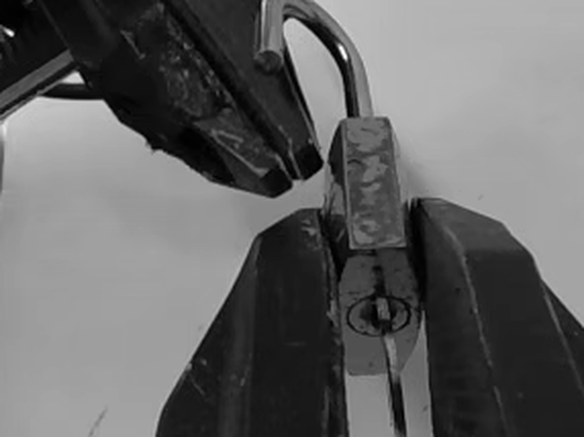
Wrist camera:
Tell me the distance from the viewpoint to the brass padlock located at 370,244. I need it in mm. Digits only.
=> 92
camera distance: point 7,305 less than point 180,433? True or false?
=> False
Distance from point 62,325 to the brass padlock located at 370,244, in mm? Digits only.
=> 221
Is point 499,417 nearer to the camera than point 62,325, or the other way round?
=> point 499,417
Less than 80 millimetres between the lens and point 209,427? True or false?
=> True
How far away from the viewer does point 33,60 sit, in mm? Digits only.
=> 161
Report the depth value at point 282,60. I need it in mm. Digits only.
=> 110
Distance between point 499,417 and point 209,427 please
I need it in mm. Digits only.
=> 23
